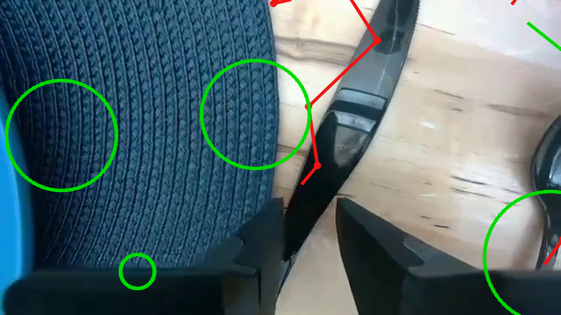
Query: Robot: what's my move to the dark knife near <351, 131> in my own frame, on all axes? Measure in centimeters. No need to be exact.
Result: 2 cm right, then 3 cm up, then 1 cm forward
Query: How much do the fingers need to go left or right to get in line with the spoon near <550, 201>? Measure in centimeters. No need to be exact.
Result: 9 cm right
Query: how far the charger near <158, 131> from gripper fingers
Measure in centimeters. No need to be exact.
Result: roughly 7 cm
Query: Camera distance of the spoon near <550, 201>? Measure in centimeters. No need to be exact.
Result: roughly 11 cm
